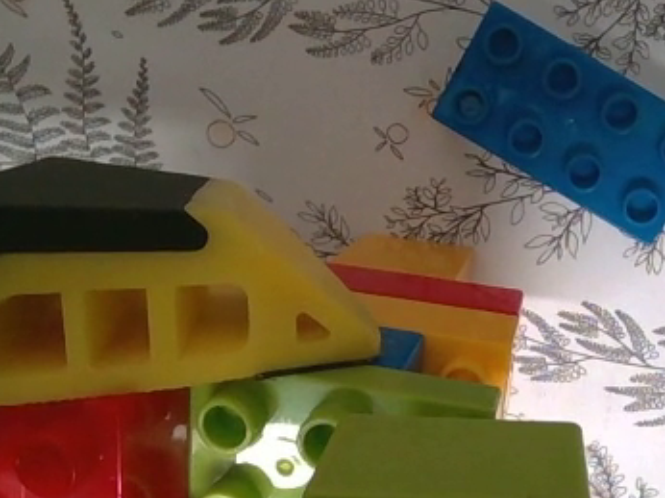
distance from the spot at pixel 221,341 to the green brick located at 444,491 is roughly 1.7 inches
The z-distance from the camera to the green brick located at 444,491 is 3.2 inches.
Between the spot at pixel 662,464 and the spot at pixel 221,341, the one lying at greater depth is the spot at pixel 662,464.
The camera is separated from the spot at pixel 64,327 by 4.0 inches.
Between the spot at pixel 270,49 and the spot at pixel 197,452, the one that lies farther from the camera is the spot at pixel 270,49.
